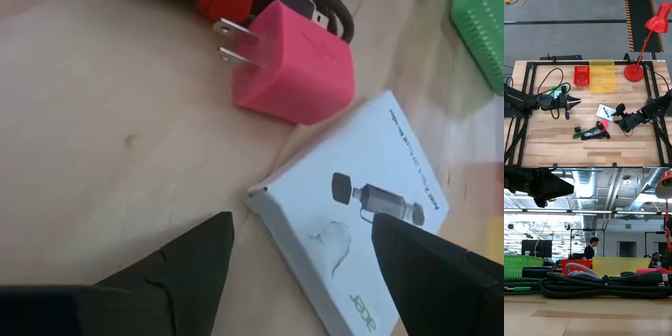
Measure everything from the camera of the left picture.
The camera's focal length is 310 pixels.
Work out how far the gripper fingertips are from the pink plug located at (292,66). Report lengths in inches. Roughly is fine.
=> 2 inches from the fingertips.
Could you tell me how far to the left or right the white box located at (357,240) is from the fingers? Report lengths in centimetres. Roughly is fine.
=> 2 centimetres right, more or less.
